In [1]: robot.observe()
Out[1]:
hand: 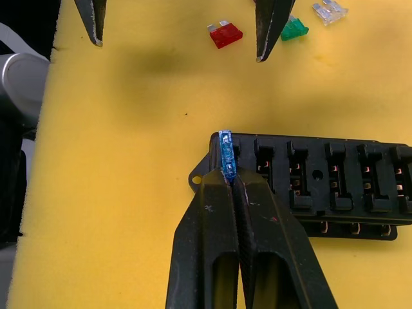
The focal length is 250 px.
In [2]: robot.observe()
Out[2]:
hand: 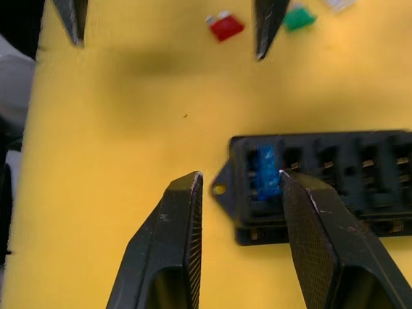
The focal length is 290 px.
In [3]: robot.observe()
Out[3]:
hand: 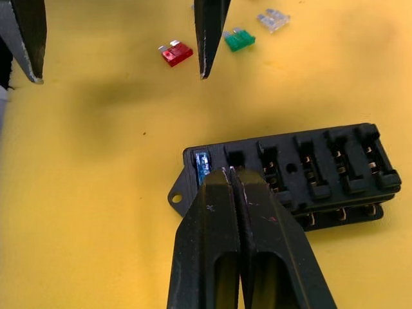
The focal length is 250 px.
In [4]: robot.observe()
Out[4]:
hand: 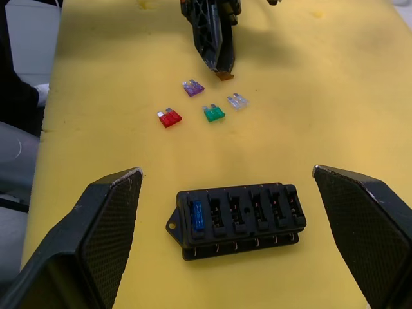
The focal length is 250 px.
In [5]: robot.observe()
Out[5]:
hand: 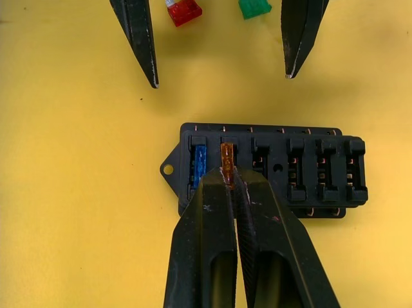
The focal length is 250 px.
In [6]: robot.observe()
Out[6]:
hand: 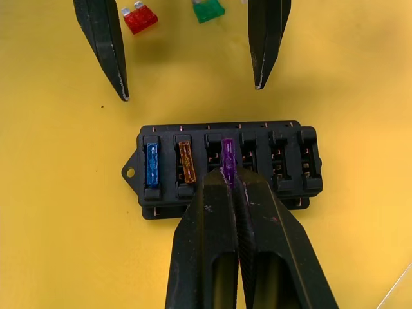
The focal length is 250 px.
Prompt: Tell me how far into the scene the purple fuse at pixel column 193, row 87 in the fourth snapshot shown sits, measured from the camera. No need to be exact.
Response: Close to 10 in.

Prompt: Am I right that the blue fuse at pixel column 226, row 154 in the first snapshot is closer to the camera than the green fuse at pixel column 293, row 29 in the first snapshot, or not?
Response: Yes

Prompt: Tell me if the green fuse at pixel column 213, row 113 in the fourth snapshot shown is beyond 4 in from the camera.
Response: Yes

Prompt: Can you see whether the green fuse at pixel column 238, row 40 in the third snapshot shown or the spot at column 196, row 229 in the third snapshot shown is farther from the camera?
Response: The green fuse at pixel column 238, row 40 in the third snapshot shown, I'd say.

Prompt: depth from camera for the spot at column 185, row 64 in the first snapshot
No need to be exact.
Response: It's 6 in away.

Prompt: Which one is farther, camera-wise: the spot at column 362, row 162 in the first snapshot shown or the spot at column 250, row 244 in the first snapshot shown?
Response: The more distant is the spot at column 362, row 162 in the first snapshot shown.

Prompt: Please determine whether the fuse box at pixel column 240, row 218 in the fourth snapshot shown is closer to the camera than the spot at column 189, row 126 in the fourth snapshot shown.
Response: Yes

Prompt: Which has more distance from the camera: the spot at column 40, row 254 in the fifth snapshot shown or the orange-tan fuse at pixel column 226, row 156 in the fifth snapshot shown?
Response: The spot at column 40, row 254 in the fifth snapshot shown lies farther out.

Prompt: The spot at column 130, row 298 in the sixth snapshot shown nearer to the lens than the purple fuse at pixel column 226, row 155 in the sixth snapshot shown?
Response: No

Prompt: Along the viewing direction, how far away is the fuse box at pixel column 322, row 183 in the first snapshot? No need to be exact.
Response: Its depth is about 4 in.

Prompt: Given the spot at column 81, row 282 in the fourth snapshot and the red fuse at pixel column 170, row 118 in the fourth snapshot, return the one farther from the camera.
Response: The red fuse at pixel column 170, row 118 in the fourth snapshot, by depth.

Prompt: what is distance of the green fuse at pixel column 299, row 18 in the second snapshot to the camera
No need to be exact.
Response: 7 in.

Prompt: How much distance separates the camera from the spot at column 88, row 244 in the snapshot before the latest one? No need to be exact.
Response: That's 5 in.

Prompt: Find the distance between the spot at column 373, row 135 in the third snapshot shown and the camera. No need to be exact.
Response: It's roughly 4 in from the lens.

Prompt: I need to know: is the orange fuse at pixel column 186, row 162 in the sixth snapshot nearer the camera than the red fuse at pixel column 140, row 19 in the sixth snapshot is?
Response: Yes

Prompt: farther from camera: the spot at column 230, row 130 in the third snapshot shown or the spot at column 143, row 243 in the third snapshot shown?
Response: The spot at column 230, row 130 in the third snapshot shown sits farther back.

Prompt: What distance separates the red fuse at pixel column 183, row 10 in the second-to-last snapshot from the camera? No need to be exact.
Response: It's 6 in away.

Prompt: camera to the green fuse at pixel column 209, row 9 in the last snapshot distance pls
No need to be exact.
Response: Looks like 6 in.

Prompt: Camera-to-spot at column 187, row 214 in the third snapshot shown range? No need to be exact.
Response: The spot at column 187, row 214 in the third snapshot shown sits about 3 in away.

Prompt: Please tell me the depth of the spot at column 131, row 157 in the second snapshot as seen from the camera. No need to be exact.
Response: 5 in, roughly.

